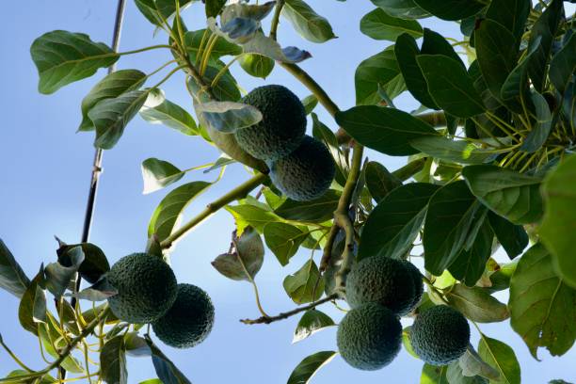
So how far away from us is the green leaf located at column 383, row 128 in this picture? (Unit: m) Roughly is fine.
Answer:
Roughly 1.30 m
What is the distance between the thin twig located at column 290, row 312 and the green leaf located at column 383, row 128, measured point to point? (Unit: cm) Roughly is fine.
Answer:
Roughly 27 cm
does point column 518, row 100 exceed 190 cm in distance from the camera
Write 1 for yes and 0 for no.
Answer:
0
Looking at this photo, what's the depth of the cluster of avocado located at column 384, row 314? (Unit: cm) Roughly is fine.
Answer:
Roughly 121 cm
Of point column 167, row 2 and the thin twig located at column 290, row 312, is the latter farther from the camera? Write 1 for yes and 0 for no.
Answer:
0
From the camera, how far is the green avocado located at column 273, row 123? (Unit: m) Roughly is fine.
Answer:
Roughly 1.25 m
